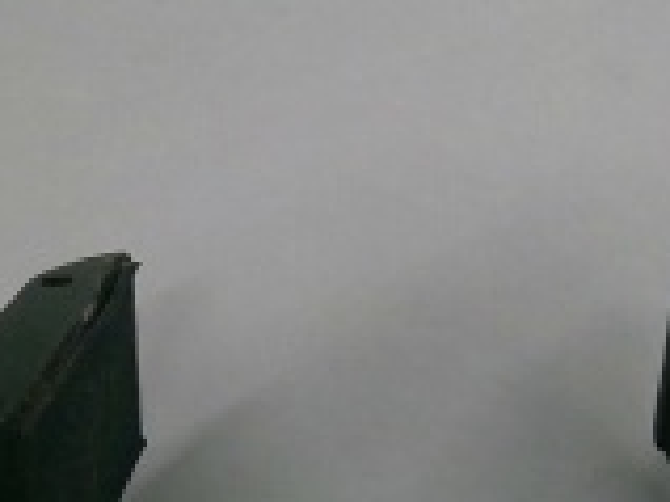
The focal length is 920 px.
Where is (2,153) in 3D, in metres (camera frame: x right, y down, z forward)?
(-0.051, -0.015, 0.139)

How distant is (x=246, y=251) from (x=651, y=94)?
0.07 metres

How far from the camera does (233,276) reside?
0.13 meters

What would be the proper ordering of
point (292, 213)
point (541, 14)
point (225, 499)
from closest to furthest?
1. point (225, 499)
2. point (292, 213)
3. point (541, 14)

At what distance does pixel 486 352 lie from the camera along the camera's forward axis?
0.389 feet

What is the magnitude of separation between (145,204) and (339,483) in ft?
0.17

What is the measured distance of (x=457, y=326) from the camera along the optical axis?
121 mm

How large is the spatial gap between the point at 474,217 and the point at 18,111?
73 mm

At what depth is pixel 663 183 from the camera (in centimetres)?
13.3

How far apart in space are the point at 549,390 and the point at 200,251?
5.1 cm

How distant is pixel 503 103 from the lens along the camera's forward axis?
0.468 feet

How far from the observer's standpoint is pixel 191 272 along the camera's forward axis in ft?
0.41

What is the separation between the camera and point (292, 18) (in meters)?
0.15

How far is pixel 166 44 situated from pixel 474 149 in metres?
0.05

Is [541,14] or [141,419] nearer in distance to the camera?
[141,419]

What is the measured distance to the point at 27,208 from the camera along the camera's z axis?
0.13 m

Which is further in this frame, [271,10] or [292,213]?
[271,10]

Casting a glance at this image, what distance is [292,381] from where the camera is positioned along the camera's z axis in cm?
11.7

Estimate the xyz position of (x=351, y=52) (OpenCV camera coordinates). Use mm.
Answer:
(3, -32, 149)

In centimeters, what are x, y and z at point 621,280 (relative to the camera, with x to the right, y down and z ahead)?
(3.9, 0.4, 12.4)

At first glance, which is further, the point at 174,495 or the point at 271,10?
the point at 271,10

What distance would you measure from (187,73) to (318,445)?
0.220ft

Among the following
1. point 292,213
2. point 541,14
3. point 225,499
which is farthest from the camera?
point 541,14
